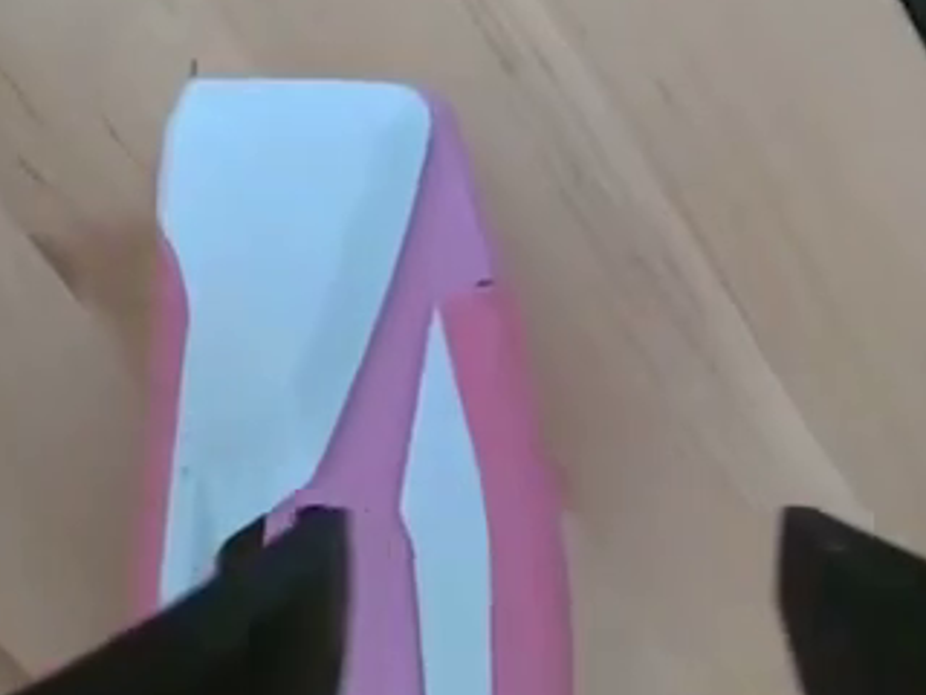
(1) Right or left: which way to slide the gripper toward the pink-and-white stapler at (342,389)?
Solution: left
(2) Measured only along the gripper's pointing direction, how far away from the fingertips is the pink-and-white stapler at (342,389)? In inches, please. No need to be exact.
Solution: 1
